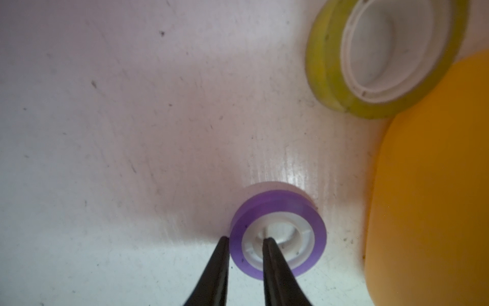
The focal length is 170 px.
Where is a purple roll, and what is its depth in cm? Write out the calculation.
Pixel: (281, 207)
Endpoints: (229, 238), (325, 229)
Size in pixels = √((325 − 229)² + (238 − 229)²) = 96 px
True size ≈ 5.3 cm
Depth = focal length × true size ÷ size in pixels = 170 × 5.3 ÷ 96 = 9.4 cm
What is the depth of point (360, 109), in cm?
6.1
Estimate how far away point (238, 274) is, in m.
0.109
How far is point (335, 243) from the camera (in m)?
0.103
